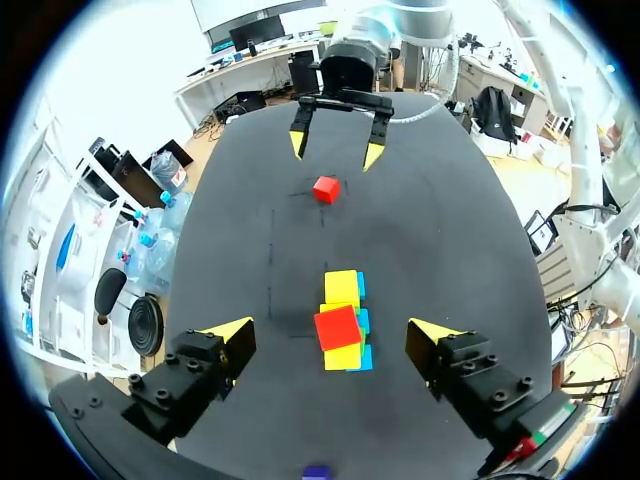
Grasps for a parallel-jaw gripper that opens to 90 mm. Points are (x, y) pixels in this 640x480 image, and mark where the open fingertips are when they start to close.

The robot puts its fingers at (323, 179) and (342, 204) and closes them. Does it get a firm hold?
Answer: Yes

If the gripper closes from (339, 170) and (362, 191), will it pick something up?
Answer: No

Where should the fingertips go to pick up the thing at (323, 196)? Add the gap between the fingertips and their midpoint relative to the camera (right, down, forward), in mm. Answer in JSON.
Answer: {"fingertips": [[309, 195], [345, 191]], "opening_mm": 62, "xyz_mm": [-4, -85, 345]}

